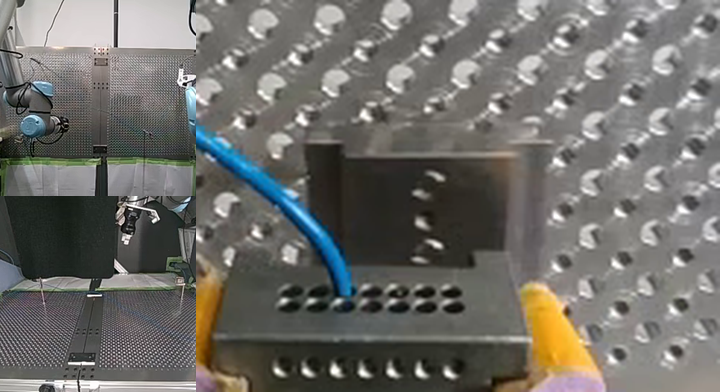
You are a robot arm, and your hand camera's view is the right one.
<question>Give the depth of pixel column 214, row 223 relative to the camera. Measure in inches. Use a full sentence.</question>
<answer>The depth of pixel column 214, row 223 is 11 inches.</answer>
<question>Is the grey connector block seen at column 370, row 320 out past 10 inches from the camera?</question>
<answer>No.</answer>
<question>what's the real distance pixel column 625, row 159 to pixel column 507, row 320
Measure in inches. Use a full sentence.</question>
<answer>Measured in 3D, the distance from pixel column 625, row 159 to pixel column 507, row 320 is 7 inches.</answer>
<question>At what distance from the camera does pixel column 618, row 308 appear (inches)? Use a full sentence.</question>
<answer>The distance between the lens and pixel column 618, row 308 is 13 inches.</answer>
<question>nearer the camera? pixel column 507, row 320 or pixel column 455, row 62
Use a full sentence.</question>
<answer>In this photo, of pixel column 507, row 320 and pixel column 455, row 62, the one closer to the camera is pixel column 507, row 320.</answer>
<question>Depth estimate for pixel column 282, row 279, please. Measure in inches. Use a full sentence.</question>
<answer>The distance between the lens and pixel column 282, row 279 is 5 inches.</answer>
<question>How far from the camera would you say pixel column 625, row 159 is (inches)? Use a full sentence.</question>
<answer>The depth at pixel column 625, row 159 is 11 inches.</answer>
